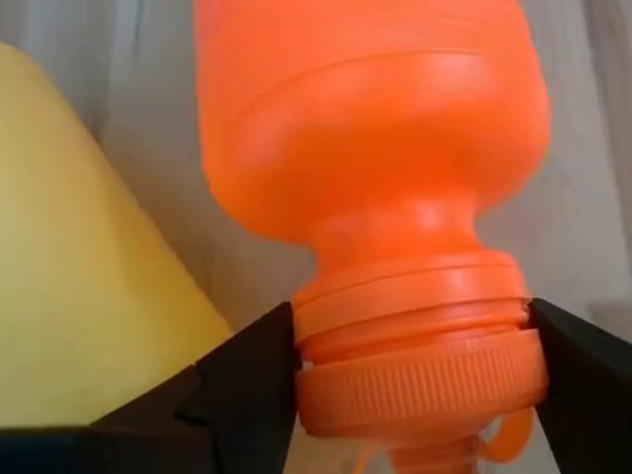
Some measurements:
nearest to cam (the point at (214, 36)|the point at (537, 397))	point at (537, 397)
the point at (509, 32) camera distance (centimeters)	8.7
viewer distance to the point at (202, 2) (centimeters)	10.7
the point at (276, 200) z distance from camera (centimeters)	9.7
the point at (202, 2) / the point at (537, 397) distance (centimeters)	10.2
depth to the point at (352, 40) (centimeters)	8.4
